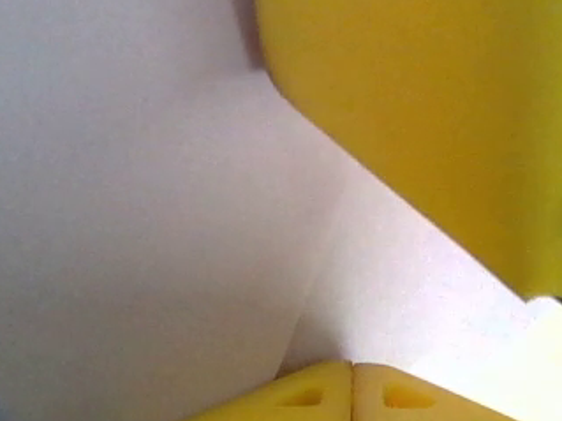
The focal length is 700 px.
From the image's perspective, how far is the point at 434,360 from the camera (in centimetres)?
10.5

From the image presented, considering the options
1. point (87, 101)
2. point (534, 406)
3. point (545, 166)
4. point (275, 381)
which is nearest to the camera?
point (545, 166)

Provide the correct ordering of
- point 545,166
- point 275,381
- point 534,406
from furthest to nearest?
1. point 534,406
2. point 275,381
3. point 545,166

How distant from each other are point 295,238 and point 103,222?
2.4 cm

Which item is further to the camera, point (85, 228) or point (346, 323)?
point (346, 323)

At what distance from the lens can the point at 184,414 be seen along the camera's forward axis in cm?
8.4

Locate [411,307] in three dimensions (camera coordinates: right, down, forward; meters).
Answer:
(0.019, 0.014, 0.099)

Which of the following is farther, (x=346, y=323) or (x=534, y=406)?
(x=534, y=406)

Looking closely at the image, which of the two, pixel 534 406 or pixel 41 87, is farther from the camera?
pixel 534 406

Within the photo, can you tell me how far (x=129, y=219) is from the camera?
0.073 metres

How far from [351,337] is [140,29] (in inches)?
1.95

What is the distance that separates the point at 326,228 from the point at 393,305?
0.018 metres

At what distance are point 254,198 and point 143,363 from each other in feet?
0.071

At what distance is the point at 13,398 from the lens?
0.072 metres

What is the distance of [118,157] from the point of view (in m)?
0.070

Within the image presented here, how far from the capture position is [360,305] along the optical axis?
3.68 inches

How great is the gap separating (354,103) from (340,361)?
0.145ft

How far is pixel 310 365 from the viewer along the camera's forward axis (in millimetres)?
92

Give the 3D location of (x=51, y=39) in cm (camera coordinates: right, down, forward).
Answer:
(-2.1, -1.6, 6.4)

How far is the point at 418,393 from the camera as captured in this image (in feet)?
0.272

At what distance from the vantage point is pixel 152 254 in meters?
0.075

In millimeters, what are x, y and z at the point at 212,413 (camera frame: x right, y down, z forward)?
(-7, 22, 81)
